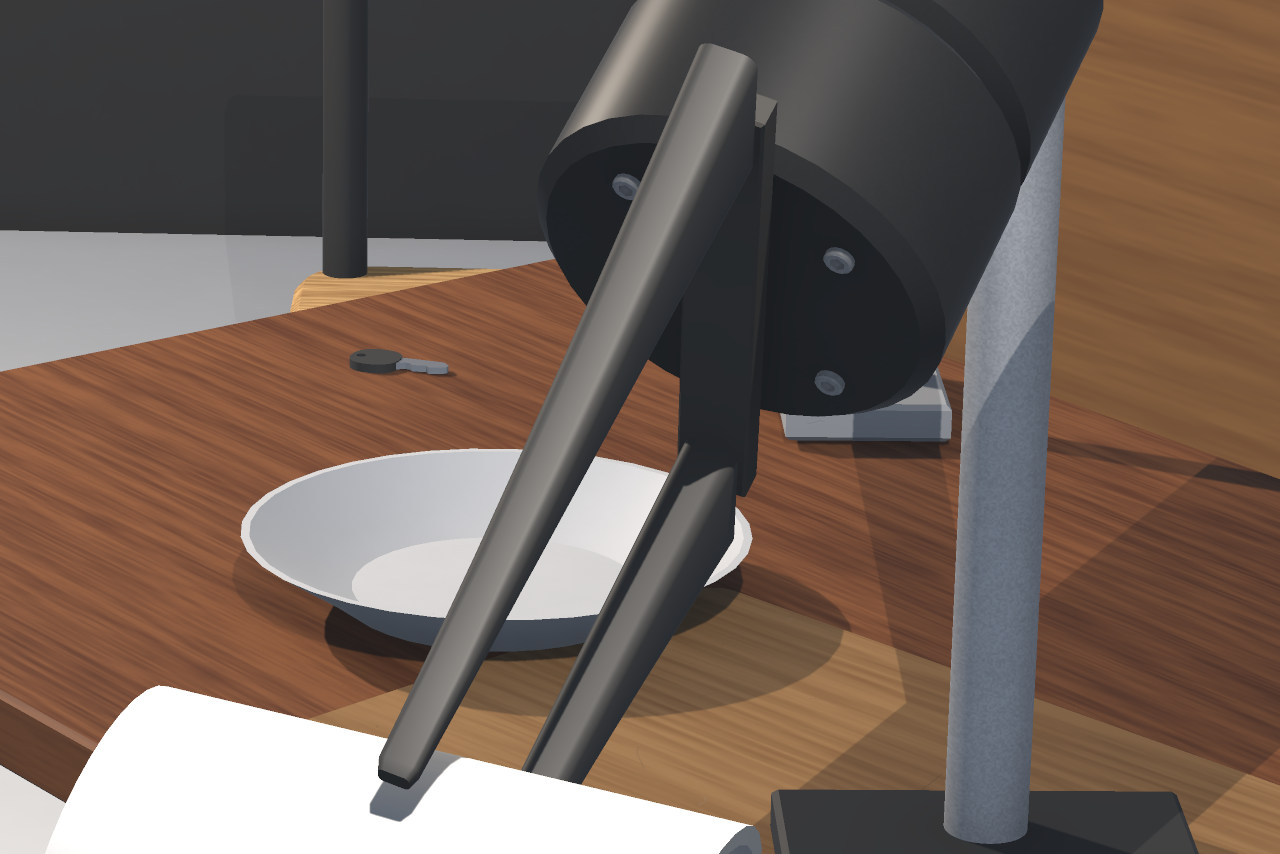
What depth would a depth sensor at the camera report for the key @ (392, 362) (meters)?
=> Estimated at 1.92 metres.
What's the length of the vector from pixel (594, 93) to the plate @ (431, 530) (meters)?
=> roughly 0.95 metres
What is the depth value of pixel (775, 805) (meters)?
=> Maybe 1.46 metres.
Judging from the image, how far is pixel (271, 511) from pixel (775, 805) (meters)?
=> Looks like 0.29 metres.
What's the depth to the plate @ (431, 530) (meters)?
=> It's about 1.72 metres away.
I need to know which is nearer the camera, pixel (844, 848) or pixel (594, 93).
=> Pixel (594, 93), I think.
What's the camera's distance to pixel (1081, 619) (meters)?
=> It's about 1.67 metres away.
